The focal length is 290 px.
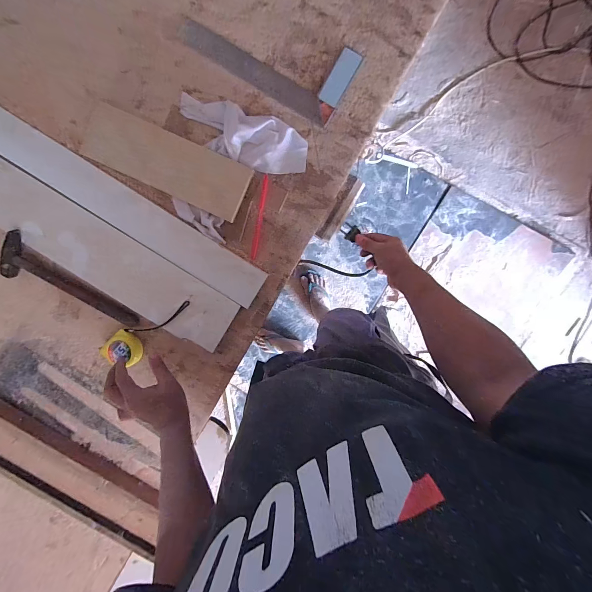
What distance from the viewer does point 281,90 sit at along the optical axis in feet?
1.700

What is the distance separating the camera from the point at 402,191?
128.4 cm

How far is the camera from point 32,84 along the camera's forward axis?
19.90 inches

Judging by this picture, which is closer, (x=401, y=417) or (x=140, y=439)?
(x=401, y=417)

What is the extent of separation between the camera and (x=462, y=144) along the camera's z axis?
1277 millimetres

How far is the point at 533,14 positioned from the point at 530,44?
101 mm

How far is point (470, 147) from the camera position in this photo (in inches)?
50.35

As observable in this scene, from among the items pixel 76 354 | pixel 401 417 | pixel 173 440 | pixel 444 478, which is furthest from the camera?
pixel 76 354

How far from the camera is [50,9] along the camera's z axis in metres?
0.494

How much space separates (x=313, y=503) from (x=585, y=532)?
14.2cm

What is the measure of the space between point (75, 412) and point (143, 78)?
686 millimetres

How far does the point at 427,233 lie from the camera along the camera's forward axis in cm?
129.7

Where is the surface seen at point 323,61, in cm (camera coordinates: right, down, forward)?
(4.6, -40.6, 49.8)

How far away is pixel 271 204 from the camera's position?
0.534m

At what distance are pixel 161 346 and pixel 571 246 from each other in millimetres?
1645

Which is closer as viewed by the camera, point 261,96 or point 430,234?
point 261,96

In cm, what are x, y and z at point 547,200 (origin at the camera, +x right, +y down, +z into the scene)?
(107.9, -41.4, 130.5)

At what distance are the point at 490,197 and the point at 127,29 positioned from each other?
1380 millimetres

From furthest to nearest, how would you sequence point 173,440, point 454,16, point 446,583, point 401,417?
point 454,16 > point 173,440 > point 401,417 > point 446,583

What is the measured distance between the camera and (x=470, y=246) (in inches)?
51.47

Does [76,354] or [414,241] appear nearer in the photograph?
[76,354]

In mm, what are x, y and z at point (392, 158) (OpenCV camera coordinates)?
(407, -592, 1258)

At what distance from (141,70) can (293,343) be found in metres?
1.011
